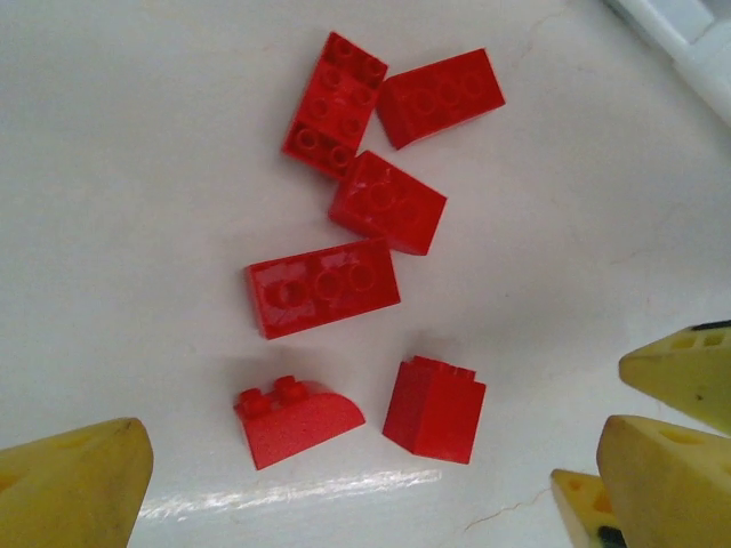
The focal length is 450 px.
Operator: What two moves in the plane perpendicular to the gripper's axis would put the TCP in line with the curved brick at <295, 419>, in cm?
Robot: Move the gripper 3.0 centimeters left and 5.6 centimeters down.
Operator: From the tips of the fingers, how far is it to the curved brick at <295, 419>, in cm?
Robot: Estimated at 9.0 centimeters.
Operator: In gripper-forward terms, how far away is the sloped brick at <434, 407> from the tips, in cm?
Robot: Around 8.7 centimeters to go.
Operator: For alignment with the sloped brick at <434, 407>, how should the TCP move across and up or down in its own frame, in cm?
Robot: Move 2.9 centimeters right and 7.0 centimeters down.
